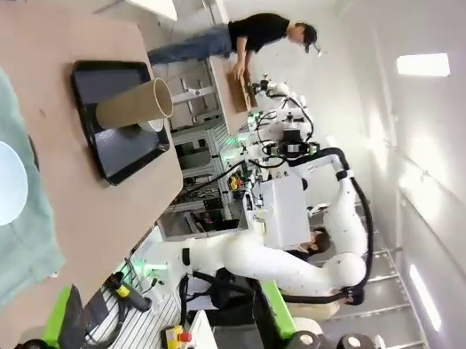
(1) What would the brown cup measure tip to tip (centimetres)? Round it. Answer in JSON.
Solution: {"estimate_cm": 17}
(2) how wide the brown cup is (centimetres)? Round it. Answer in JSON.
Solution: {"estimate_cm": 7}
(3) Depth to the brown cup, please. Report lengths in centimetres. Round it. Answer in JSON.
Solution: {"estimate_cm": 63}
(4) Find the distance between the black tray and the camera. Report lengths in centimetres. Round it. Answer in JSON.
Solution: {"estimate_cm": 79}
